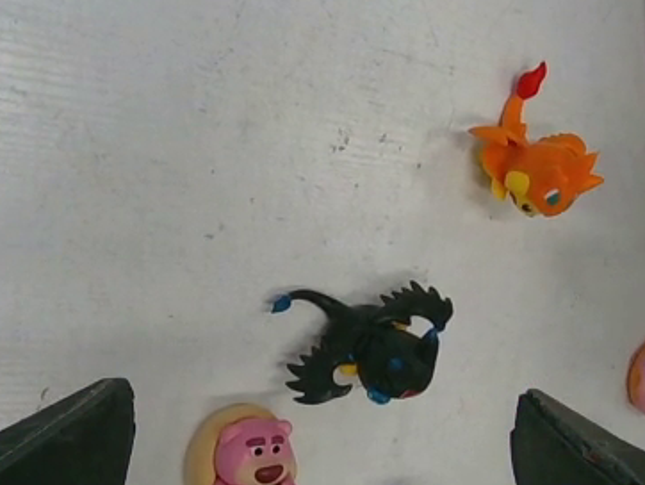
the surface at (572, 478) depth value:
10.4 centimetres
measured depth of the surface at (339, 225):
35.8 centimetres
the surface at (141, 419) depth:
31.3 centimetres
the surface at (189, 394) z-depth:
32.4 centimetres
the surface at (572, 478) ↔ the surface at (189, 394) distance:
24.5 centimetres
camera depth of the surface at (41, 65):
28.0 centimetres
the surface at (209, 168) distance from lens:
32.0 centimetres
